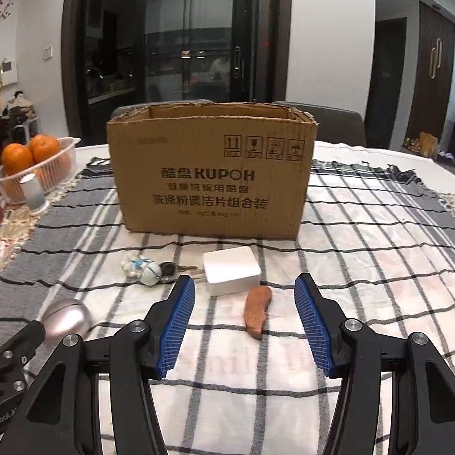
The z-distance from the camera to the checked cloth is three hundred eight millimetres.
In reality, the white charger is fifty-five millimetres wide.
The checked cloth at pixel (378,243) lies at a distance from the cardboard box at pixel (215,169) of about two hundred fifty-one millimetres.
